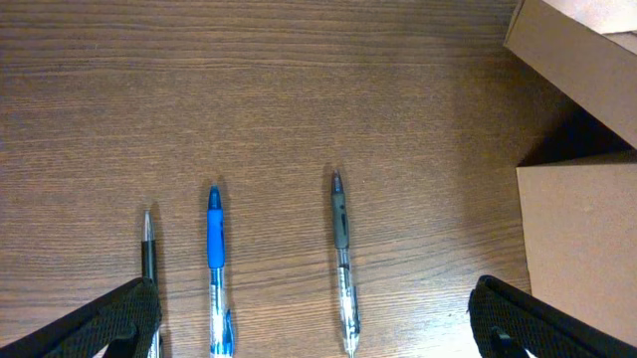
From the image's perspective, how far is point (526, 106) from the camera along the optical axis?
26.4 centimetres

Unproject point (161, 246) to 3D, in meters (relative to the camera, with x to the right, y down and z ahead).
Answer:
(-0.112, 0.047, 0.229)

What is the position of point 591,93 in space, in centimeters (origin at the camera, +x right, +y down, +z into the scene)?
(16.6, -5.2, 19.5)

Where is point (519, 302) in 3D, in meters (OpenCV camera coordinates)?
(0.046, 0.029, 0.074)

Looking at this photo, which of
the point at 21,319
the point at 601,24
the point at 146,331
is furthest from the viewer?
the point at 601,24

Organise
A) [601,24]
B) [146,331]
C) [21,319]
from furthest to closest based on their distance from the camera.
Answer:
1. [601,24]
2. [21,319]
3. [146,331]

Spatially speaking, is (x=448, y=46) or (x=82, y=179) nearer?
(x=82, y=179)

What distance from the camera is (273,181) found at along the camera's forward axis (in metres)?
0.24

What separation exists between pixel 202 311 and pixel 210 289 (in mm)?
17

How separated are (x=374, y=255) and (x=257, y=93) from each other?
0.15m

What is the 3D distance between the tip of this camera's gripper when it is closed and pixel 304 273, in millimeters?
151

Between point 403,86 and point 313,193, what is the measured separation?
109mm

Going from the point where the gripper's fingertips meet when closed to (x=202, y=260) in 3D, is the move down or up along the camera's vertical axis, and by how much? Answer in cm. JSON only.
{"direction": "down", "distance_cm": 2.4}

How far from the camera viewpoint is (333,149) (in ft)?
0.80

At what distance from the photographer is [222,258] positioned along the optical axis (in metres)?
0.23

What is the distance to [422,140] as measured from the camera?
0.829ft

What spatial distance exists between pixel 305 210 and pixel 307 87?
0.09 meters

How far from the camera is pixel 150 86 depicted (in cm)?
22.7

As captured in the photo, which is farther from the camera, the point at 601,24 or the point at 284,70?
the point at 601,24

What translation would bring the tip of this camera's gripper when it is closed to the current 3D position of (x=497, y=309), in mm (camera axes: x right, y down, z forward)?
(46, -1, -14)

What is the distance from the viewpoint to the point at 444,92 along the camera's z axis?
0.26 metres

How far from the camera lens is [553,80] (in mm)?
218

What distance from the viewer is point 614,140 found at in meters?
0.27

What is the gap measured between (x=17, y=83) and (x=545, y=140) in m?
0.40

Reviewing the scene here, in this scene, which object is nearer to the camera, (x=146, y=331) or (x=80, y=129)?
(x=146, y=331)

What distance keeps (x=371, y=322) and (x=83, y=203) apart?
22.6cm

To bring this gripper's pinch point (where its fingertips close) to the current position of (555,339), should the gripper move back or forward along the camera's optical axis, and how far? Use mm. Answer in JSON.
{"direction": "back", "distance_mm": 33}
